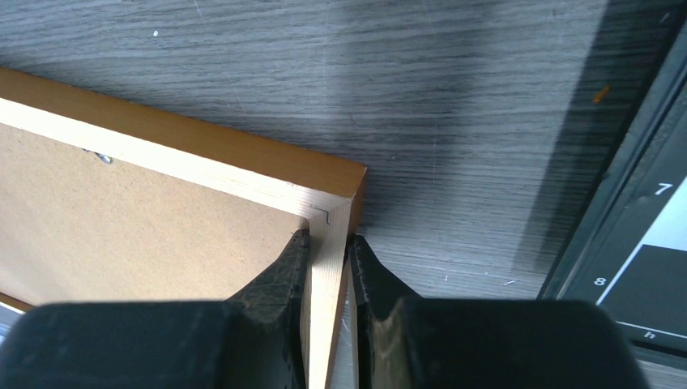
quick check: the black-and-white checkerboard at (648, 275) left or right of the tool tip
Easy: right.

